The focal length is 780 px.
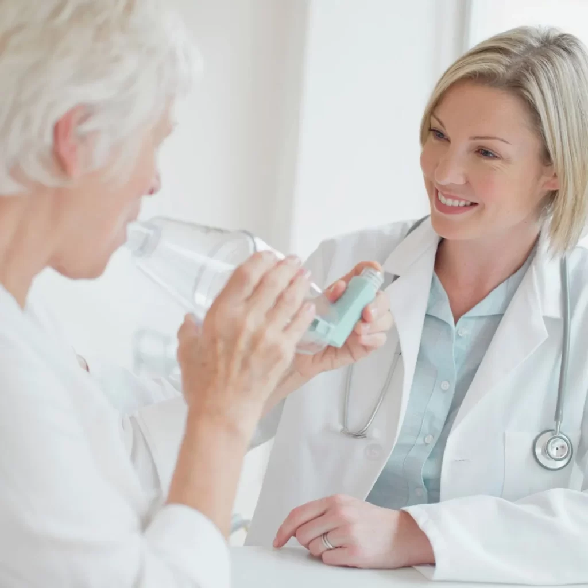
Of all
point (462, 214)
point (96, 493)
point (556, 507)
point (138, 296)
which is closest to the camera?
point (96, 493)

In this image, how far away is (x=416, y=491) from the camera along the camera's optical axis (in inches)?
56.6

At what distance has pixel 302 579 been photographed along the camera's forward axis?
1.07 m

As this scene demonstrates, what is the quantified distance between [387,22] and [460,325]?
1.34 meters

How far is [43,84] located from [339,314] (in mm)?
521

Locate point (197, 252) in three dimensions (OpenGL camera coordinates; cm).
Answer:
(-14, 6, -113)

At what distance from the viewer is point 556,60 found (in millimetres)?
1458

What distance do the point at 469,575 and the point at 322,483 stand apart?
16.1 inches

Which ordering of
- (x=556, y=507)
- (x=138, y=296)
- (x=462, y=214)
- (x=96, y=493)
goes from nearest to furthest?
(x=96, y=493) → (x=556, y=507) → (x=462, y=214) → (x=138, y=296)

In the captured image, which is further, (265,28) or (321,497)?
(265,28)

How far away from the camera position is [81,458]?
782 mm

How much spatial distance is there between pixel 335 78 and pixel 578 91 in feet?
3.76

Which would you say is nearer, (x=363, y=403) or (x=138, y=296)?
(x=363, y=403)

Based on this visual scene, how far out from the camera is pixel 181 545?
785mm

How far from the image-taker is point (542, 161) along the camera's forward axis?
4.83ft

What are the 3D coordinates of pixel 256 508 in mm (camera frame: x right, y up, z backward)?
(-77, -437, -1579)

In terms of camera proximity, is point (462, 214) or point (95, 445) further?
point (462, 214)

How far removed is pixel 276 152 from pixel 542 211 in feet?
4.02

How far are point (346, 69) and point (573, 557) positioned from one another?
68.5 inches

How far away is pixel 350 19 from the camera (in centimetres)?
247

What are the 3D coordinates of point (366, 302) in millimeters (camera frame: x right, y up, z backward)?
(106, -13, -1136)

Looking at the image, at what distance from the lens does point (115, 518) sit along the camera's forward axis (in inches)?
30.9

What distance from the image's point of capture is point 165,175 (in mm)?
2512
